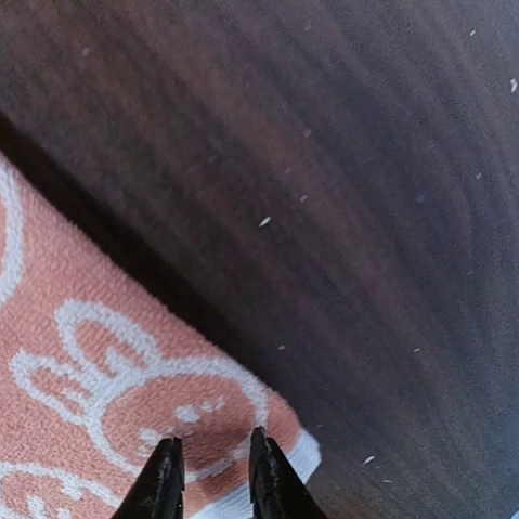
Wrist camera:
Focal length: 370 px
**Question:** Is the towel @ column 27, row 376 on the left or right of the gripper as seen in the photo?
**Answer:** left

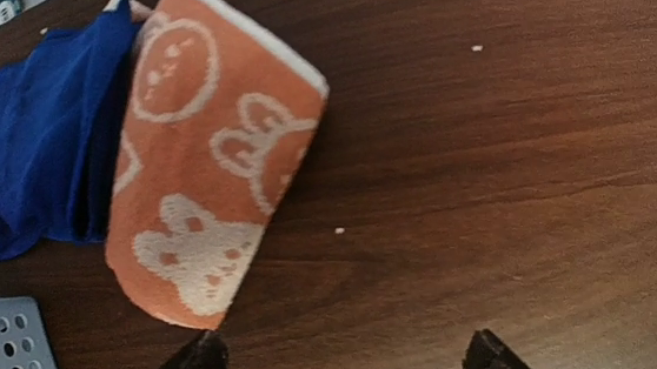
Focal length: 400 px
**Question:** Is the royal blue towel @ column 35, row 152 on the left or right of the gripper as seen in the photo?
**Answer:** left

